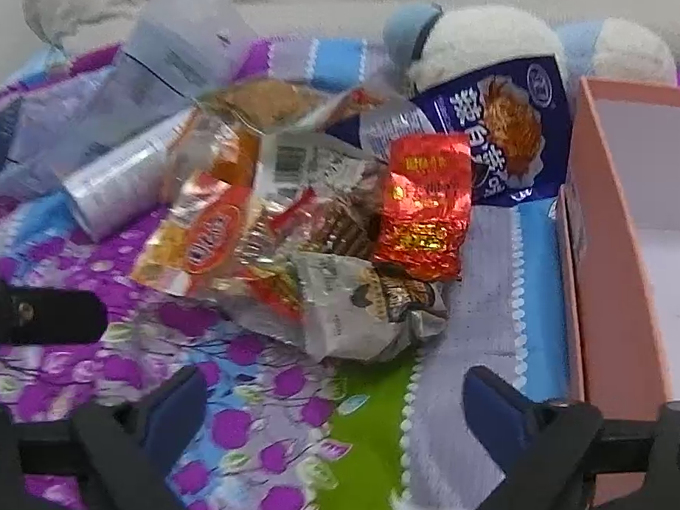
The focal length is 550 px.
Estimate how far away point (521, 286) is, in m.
0.34
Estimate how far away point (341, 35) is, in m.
0.56
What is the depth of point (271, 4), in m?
0.63
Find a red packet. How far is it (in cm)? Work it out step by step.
Pixel: (425, 209)
Edge pixels: (383, 197), (470, 212)
Size in the image = √((470 − 383)² + (212 − 197)²) = 88 px
Physical size ≈ 5.8 cm
Distance from the camera = focal length × physical size ÷ size in the image = 550 × 5.8 ÷ 88 = 36.2 cm
